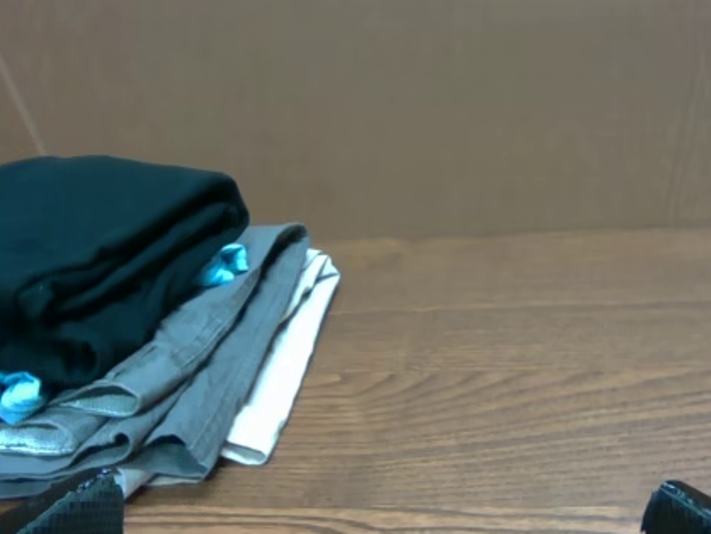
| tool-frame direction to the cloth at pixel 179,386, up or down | down |
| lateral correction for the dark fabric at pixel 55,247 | left |
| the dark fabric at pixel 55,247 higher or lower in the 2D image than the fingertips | higher |
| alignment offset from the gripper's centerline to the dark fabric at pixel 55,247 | 19.3 cm left; 3.7 cm down |
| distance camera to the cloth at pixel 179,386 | 32.3 cm |
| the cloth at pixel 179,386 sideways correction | 12.2 cm left |
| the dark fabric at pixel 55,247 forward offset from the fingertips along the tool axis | 22.9 cm |
